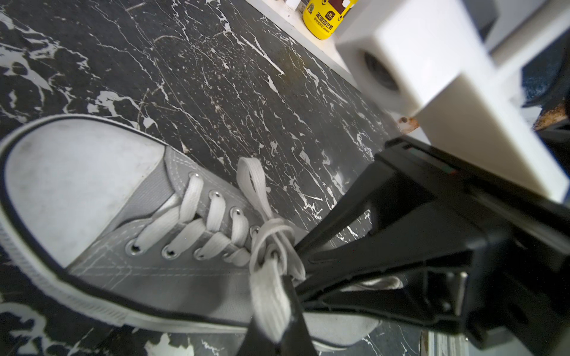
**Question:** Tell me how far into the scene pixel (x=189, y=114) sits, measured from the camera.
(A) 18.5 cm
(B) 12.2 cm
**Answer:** (A)

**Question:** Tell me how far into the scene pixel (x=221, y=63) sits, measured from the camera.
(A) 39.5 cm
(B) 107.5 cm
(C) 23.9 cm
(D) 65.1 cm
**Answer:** (C)

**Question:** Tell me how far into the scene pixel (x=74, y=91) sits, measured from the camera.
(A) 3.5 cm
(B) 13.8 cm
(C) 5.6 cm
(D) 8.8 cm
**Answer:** (B)

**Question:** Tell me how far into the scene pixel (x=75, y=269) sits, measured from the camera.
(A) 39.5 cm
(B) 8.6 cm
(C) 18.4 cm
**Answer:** (B)

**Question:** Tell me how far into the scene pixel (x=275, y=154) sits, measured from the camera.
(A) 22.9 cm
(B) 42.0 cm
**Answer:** (A)

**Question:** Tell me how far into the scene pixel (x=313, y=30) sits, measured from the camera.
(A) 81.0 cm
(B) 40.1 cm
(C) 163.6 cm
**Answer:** (B)

